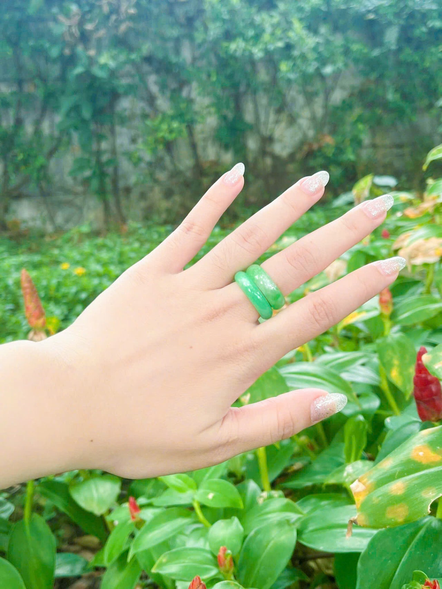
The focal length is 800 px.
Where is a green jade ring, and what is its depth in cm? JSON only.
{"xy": [260, 290], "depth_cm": 38.3}
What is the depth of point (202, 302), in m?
0.388
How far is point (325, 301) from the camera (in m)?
0.379
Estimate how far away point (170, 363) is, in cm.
37.5
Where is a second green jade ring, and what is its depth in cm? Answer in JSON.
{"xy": [266, 286], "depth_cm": 38.2}
